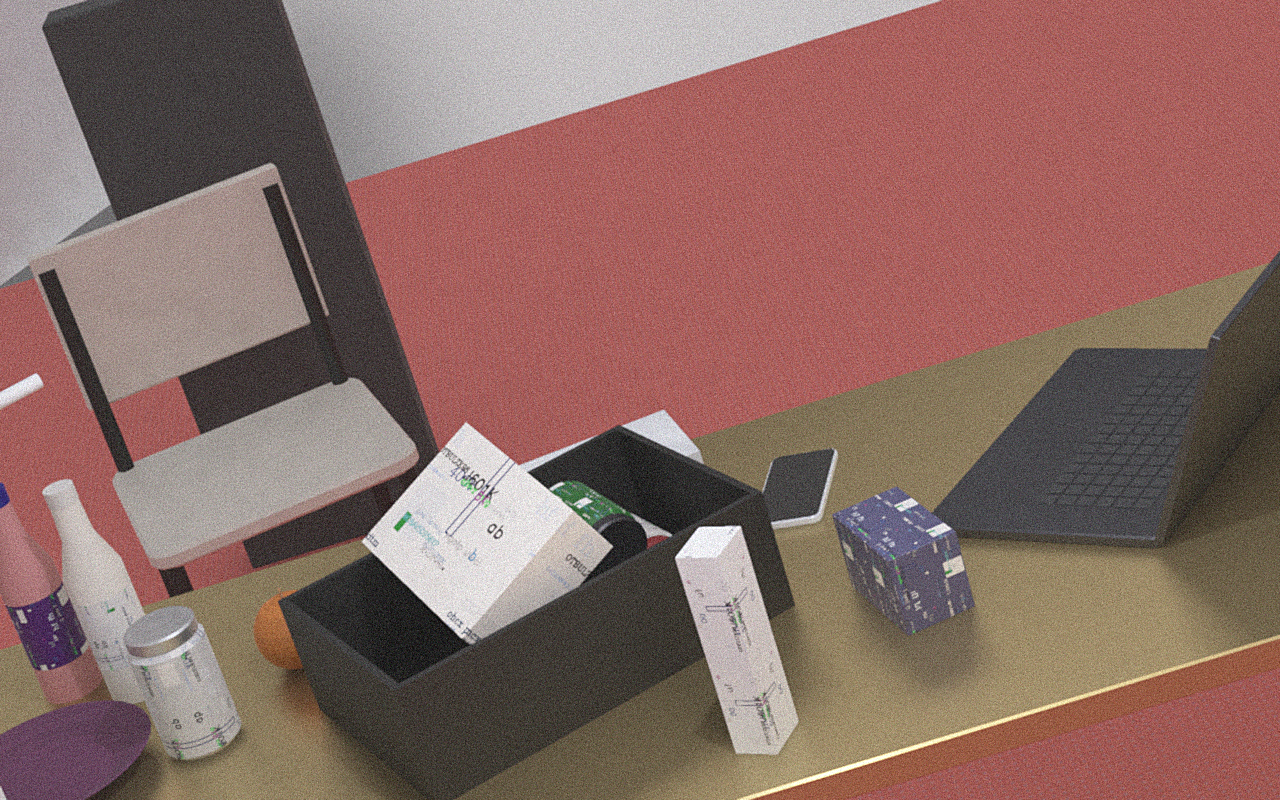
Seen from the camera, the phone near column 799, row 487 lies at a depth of 247 centimeters.
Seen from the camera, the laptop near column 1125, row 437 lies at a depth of 237 centimeters.
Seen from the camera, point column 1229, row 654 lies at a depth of 202 centimeters.
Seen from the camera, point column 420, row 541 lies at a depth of 225 centimeters.
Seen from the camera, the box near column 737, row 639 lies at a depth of 202 centimeters.
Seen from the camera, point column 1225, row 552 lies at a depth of 216 centimeters.
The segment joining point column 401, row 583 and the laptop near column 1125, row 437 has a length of 70 centimeters.
